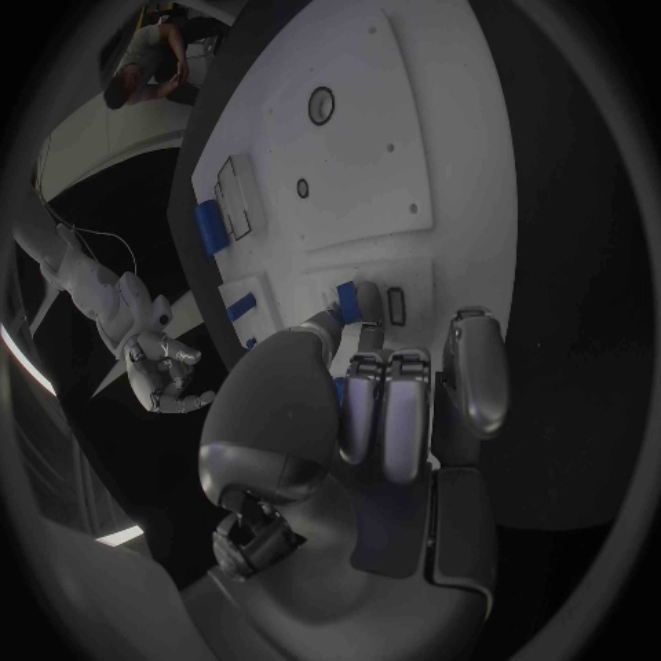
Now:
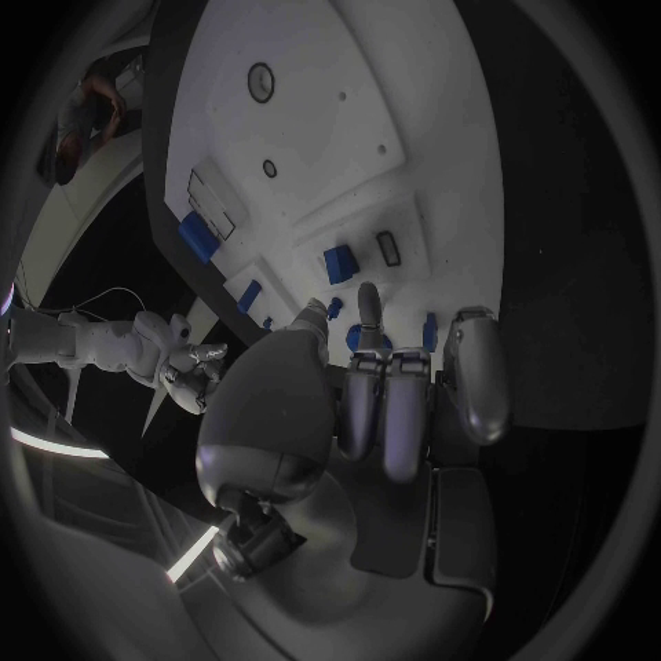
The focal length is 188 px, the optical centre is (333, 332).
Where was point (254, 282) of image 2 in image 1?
[250, 295]
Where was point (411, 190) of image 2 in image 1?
[429, 256]
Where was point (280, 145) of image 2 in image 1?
[320, 169]
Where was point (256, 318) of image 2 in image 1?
[241, 335]
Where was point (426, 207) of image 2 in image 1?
[440, 276]
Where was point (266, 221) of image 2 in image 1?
[282, 239]
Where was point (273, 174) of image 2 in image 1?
[304, 195]
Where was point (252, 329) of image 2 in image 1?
[234, 346]
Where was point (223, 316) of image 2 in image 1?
[208, 320]
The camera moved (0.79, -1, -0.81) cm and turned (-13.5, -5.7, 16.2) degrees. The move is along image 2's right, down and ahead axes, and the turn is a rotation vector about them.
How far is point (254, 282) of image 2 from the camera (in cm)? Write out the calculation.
Match in image 1: (250, 295)
Lens distortion: too large to triangulate
Estimated depth ≈ 23.8 cm
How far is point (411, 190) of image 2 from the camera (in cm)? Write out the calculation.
Match in image 1: (429, 256)
Lens distortion: too large to triangulate
Estimated depth ≈ 9.7 cm
